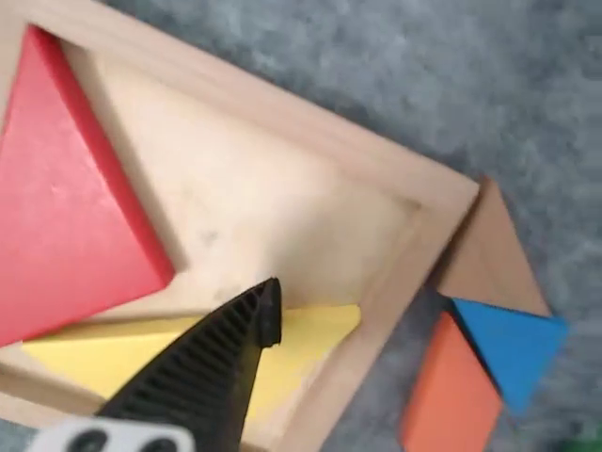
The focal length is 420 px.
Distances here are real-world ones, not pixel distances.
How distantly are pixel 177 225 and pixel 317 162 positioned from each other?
4.2cm

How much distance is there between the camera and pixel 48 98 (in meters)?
0.099

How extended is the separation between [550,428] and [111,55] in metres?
0.176

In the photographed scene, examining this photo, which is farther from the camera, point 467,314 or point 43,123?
point 467,314

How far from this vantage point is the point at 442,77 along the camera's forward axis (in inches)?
4.28

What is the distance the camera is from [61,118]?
0.330 feet

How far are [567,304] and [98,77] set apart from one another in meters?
0.147

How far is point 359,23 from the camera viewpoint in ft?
0.342

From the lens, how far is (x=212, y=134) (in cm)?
11.0

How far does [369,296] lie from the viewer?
125mm

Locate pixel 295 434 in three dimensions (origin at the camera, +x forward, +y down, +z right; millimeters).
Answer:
(137, 67, -5)

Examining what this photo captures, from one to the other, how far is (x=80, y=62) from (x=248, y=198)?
5.2 centimetres

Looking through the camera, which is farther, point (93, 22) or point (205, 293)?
point (205, 293)

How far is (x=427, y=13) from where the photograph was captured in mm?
104

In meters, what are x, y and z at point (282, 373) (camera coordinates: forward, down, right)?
(0.133, 0.046, -0.009)

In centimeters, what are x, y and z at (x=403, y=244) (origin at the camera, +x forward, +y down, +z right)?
(11.9, 0.5, 2.6)

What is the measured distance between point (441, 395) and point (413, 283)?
0.128 ft

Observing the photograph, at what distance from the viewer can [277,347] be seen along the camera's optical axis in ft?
0.424

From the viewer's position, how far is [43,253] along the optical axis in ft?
0.366
